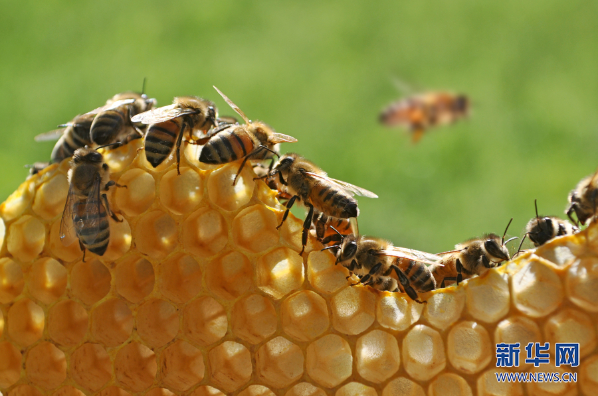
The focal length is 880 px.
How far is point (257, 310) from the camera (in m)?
0.097
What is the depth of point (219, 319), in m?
0.098
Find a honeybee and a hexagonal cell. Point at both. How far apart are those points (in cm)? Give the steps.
Honeybee: at (315, 191), depth ≈ 10.2 cm
Hexagonal cell: at (536, 289), depth ≈ 8.9 cm
Offset across the image ≈ 2.4 cm
Depth offset = 10.2 − 8.9 = 1.3 cm
Distance = √(offset across the image² + depth offset²) = √(2.4² + 1.3²) = 2.7 cm
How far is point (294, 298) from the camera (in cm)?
9.6
